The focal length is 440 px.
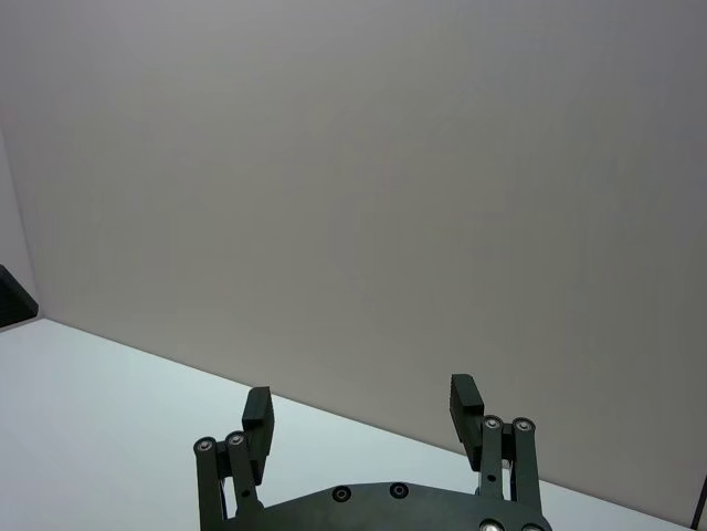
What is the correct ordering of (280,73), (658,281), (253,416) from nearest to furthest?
(253,416) → (658,281) → (280,73)

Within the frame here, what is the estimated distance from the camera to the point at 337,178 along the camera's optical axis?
0.449 meters

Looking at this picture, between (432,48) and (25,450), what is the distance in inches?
23.38

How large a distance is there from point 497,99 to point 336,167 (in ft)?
0.543

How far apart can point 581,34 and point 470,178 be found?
0.133 meters

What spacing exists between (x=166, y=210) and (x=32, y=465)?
1.058ft

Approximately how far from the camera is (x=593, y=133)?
1.102 feet

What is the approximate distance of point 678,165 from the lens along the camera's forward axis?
1.040 ft

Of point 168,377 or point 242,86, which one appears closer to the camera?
point 242,86

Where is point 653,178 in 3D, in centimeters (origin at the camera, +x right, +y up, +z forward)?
(22.9, 6.6, 32.6)

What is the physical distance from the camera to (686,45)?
29.8 cm

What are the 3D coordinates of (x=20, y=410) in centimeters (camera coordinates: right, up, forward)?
(-41.3, -18.1, 53.9)

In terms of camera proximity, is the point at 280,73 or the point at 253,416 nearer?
the point at 253,416

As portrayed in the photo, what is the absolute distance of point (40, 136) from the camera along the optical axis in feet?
2.151

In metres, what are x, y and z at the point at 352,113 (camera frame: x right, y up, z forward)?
(0.003, 0.148, 0.421)

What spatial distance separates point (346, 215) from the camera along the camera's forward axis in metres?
0.456

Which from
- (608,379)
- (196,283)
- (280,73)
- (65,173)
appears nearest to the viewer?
(608,379)

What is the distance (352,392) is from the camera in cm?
51.4

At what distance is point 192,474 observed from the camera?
442mm

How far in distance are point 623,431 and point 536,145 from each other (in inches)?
10.46

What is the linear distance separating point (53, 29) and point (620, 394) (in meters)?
0.787

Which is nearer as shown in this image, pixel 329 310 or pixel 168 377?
pixel 329 310

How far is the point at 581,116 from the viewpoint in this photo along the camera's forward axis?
0.336 metres
